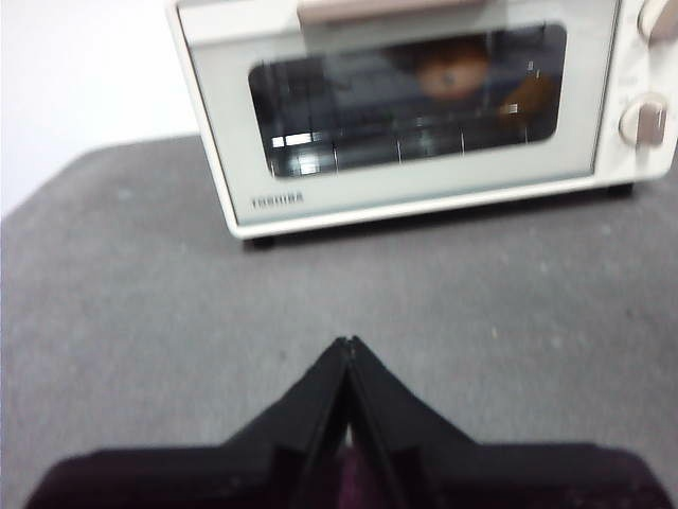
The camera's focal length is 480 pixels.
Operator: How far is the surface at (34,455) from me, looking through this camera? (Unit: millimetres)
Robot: 270 millimetres.
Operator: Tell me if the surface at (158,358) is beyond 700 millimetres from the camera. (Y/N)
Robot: N.
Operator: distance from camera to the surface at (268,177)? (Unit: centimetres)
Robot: 37.3 centimetres.
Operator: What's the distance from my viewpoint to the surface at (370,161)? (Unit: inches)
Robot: 14.7 inches.
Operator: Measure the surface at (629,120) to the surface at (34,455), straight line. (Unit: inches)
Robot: 18.0 inches.
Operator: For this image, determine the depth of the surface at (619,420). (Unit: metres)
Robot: 0.241 metres.
